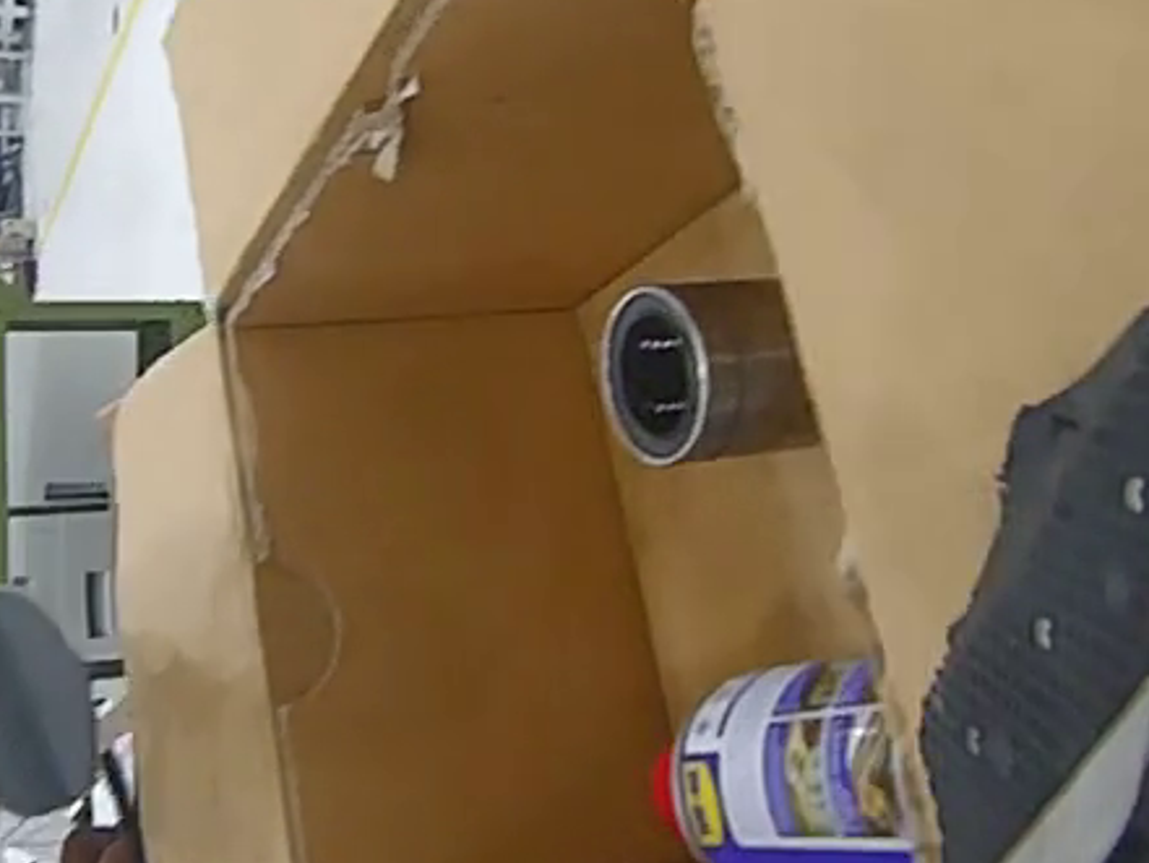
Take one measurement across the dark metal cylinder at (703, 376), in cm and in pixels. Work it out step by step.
Actual span ≈ 5.2 cm
Opposite edges: (690, 283), (716, 463)
Span in pixels = √((716 − 690)² + (463 − 283)²) = 182 px
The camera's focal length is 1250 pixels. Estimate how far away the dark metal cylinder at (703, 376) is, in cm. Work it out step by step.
Depth = focal length × actual span / span in pixels = 1250 × 5.2 / 182 = 35.7 cm
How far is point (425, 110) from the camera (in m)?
0.312
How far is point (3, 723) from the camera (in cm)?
31.8
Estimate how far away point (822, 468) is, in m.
0.399
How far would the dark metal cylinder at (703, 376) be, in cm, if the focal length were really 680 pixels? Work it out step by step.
Depth = focal length × actual span / span in pixels = 680 × 5.2 / 182 = 19.4 cm
